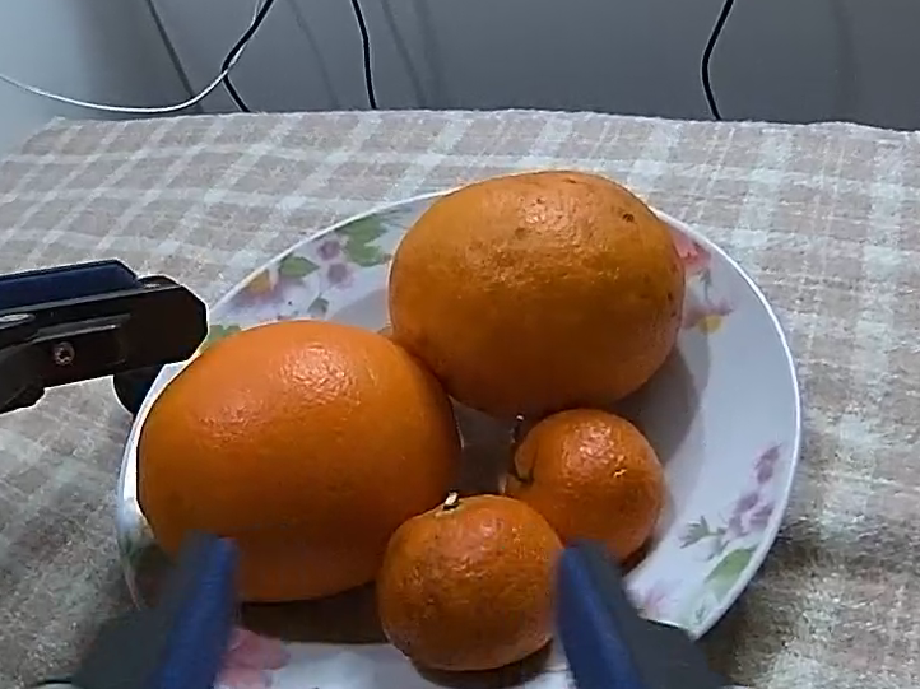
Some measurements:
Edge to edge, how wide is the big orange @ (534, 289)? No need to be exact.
7 centimeters
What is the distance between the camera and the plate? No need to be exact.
16 centimeters
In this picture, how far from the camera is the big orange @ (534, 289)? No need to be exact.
17 centimeters
